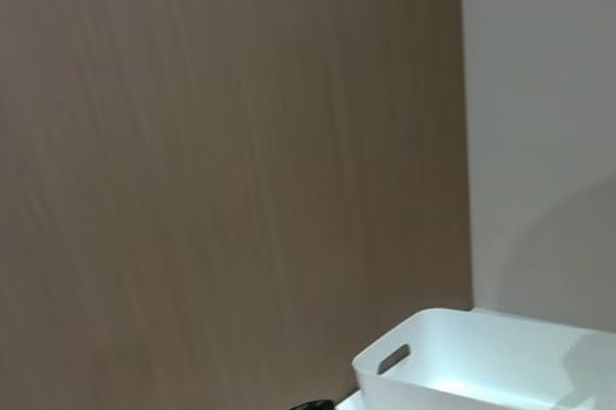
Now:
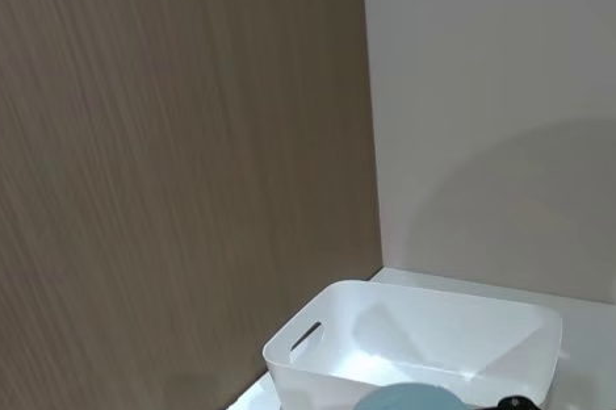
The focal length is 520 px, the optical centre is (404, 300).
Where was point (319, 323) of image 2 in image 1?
[406, 345]
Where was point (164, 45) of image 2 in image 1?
[292, 98]
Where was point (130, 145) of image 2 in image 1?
[259, 176]
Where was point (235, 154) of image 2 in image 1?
[343, 190]
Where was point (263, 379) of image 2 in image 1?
[355, 395]
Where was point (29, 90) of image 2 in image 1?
[191, 130]
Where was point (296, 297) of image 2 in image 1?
[388, 324]
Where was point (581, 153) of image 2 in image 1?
out of view
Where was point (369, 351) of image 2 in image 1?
[453, 377]
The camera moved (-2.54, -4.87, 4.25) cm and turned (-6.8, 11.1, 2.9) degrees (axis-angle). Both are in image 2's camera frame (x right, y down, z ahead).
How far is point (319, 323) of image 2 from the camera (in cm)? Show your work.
Match in image 1: (406, 345)
Lens distortion: small
Corrected for the turn = (406, 345) rotated by (6.8, -11.1, -2.9) degrees = (305, 286)
Disparity in y = 286 - 323 = -37 px
Pixels from centre = 286 - 300 = -14 px
Depth = (focal length * move down - pixels from centre * move ahead) / disparity = (520 * (-4.87) - (-14) * 4.25) / (-37) = (-2532.4 - (-59.5)) / (-37) = -2472.9 / (-37) = 66.8 cm
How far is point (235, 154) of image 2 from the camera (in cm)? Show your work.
Match in image 1: (343, 190)
Lens distortion: small
Corrected for the turn = (343, 190) rotated by (6.8, -11.1, -2.9) degrees = (225, 123)
Disparity in y = 123 - 154 = -31 px
Pixels from centre = 123 - 300 = -177 px
Depth = (focal length * move down - pixels from centre * move ahead) / disparity = (520 * (-4.87) - (-177) * 4.25) / (-31) = (-2532.4 - (-752.25)) / (-31) = -1780.15 / (-31) = 57.4 cm
